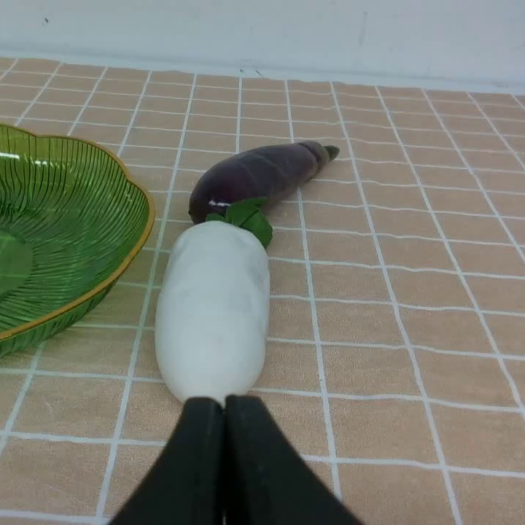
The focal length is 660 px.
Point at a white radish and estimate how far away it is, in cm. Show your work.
Location: (212, 310)
Edge pixels: (156, 308), (269, 315)
Apparent span = √((269 − 156)² + (315 − 308)²) = 113 px
True span ≈ 5.2 cm
Depth = focal length × true span ÷ apparent span = 660 × 5.2 ÷ 113 = 30.4 cm
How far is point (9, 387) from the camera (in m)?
0.310
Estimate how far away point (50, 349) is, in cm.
33.1
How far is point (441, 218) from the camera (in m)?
0.462
